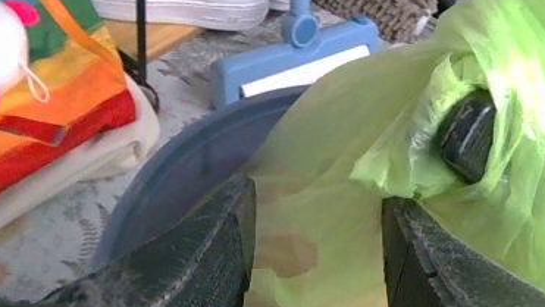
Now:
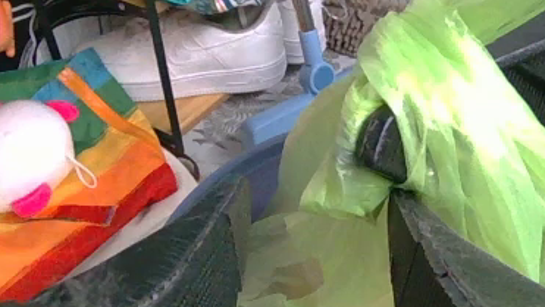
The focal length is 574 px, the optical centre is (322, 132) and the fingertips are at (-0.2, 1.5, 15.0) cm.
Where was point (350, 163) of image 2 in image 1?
[424, 149]
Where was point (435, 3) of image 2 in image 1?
out of view
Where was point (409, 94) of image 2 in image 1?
[515, 88]
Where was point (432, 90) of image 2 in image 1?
[540, 88]
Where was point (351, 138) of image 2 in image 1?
[435, 121]
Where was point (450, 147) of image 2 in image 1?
[538, 160]
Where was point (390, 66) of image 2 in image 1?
[499, 49]
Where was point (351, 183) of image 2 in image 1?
[421, 171]
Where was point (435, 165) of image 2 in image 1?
[512, 173]
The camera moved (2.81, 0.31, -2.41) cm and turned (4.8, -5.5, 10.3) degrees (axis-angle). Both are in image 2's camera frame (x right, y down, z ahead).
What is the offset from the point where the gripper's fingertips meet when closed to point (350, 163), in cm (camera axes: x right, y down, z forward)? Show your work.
Same point in image 1: (424, 149)
Lens distortion: small
Without the rotation = (424, 149) rotated by (-4.8, 5.5, -10.3) degrees = (488, 174)
Disparity in x = 488 - 350 = 138 px
Pixels from centre = 488 - 322 = 166 px
Depth = (focal length * move right - pixels from centre * move ahead) / disparity = (574 * 2.81 - 166 * (-2.41)) / 138 = (1612.94 - (-400.06)) / 138 = 2013 / 138 = 14.6 cm
Right of the camera = (x - centre x) * depth / focal length = (350 - 322) * 14.6 / 574 = 0.7 cm
Down from the camera = (y - centre y) * depth / focal length = (163 - 132) * 14.6 / 574 = 0.8 cm
Offset = (right, down, depth) - fingertips = (0.7, 0.8, 14.6) - (-0.2, 1.5, 15.0) = (0.9, -0.7, -0.4) cm
Between the fingers? yes
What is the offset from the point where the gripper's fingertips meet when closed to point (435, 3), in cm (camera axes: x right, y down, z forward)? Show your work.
Same point in image 1: out of view, so can't triangulate
Depth ~ 13.7 cm
Right of the camera = (x - centre x) * depth / focal length = (435 - 322) * 13.7 / 574 = 2.7 cm
Down from the camera = (y - centre y) * depth / focal length = (3 - 132) * 13.7 / 574 = -3.1 cm
Offset = (right, down, depth) - fingertips = (2.7, -3.1, 13.7) - (-0.2, 1.5, 15.0) = (2.9, -4.6, -1.3) cm
Between the fingers? no
